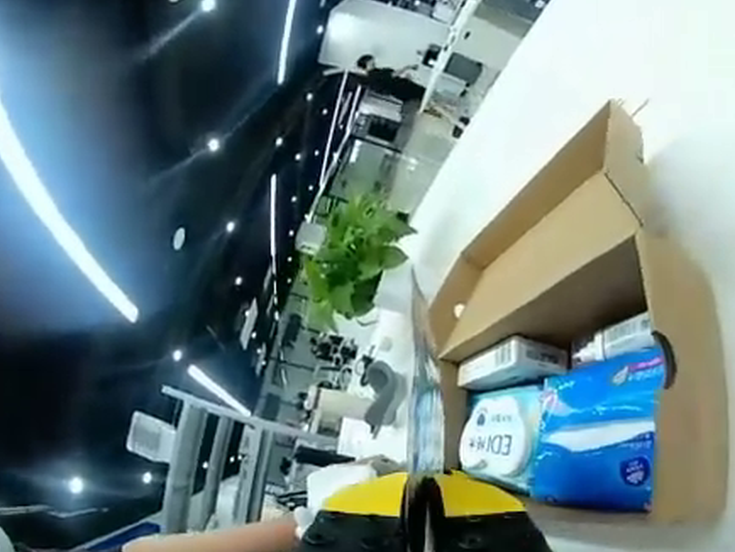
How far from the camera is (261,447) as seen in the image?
8.611ft

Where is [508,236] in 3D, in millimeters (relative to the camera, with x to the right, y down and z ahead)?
(168, -51, 403)

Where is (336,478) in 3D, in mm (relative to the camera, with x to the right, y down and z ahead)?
(-31, 173, 272)

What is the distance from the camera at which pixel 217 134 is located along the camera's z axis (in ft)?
10.72

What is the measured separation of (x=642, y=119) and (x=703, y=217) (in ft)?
0.50

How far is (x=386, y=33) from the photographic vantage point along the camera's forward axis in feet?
14.65

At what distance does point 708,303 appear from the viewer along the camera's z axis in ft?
0.48

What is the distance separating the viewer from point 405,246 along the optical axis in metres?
1.41

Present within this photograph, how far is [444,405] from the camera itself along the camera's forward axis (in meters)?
0.37

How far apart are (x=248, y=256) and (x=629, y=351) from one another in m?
5.10

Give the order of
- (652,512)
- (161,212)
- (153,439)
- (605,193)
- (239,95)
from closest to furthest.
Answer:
(652,512) → (605,193) → (153,439) → (161,212) → (239,95)

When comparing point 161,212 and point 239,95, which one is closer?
point 161,212

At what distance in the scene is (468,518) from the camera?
0.237 feet

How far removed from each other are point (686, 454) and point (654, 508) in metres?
0.03

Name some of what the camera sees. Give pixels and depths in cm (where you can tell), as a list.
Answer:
- table (722, 122)
- wipes pack (498, 429): 28.0 cm
- green plant (358, 249): 82.0 cm
- lid (422, 393)
- box (688, 393): 11.2 cm

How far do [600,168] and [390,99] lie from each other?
595.4 cm

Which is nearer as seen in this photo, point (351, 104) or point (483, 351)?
point (483, 351)

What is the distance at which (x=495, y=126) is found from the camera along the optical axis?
2.468 feet
